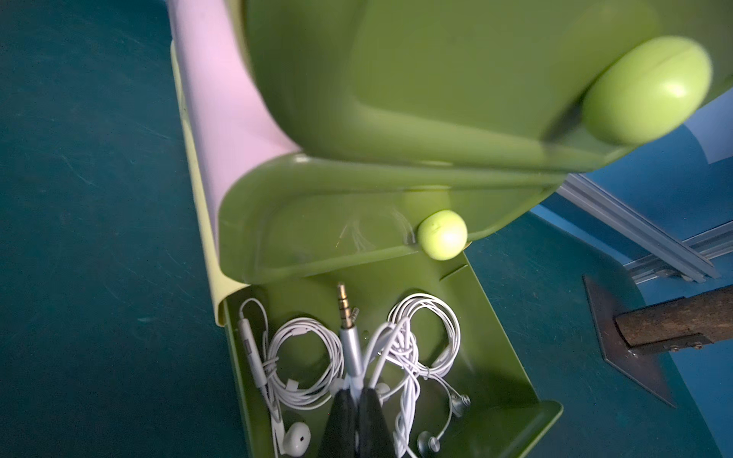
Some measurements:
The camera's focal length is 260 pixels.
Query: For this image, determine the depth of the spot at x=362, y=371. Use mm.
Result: 99 mm
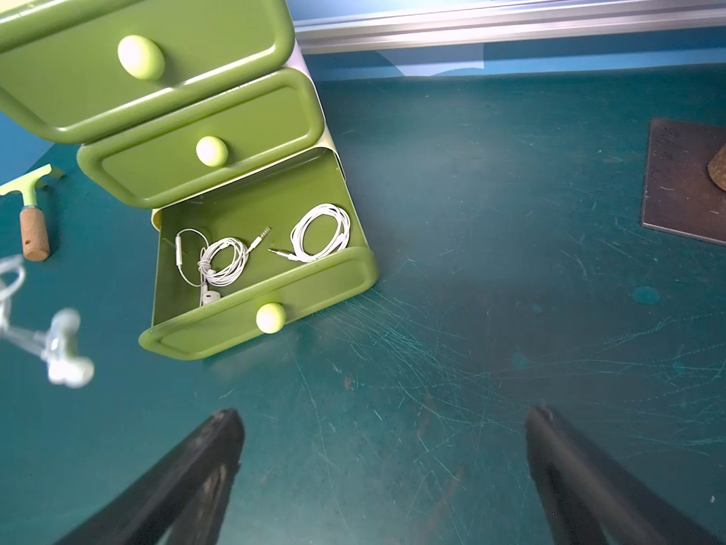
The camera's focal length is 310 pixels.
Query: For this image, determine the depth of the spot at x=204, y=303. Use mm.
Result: 321 mm
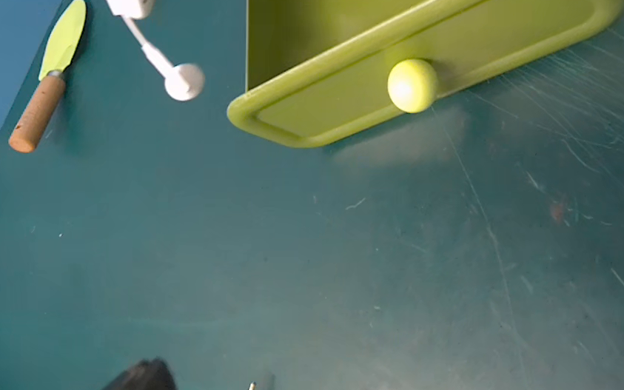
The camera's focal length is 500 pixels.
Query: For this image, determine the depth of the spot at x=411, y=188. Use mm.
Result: 261 mm
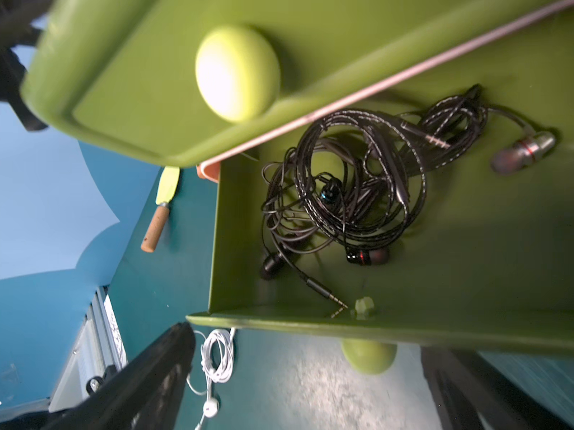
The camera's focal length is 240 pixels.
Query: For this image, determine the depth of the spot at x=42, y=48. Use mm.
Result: 77 mm
